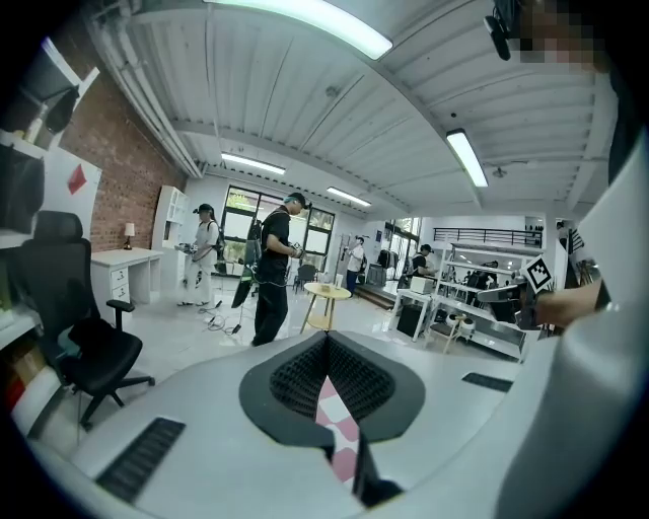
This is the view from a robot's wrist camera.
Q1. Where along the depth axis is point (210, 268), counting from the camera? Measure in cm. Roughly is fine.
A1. 244cm.

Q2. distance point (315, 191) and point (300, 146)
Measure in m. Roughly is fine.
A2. 2.49m.

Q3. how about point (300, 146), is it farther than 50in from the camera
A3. Yep.

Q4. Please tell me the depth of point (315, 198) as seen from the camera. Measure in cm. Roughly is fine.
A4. 555cm.

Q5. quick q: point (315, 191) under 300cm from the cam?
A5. Nope.

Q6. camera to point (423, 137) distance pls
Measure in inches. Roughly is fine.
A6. 69in.

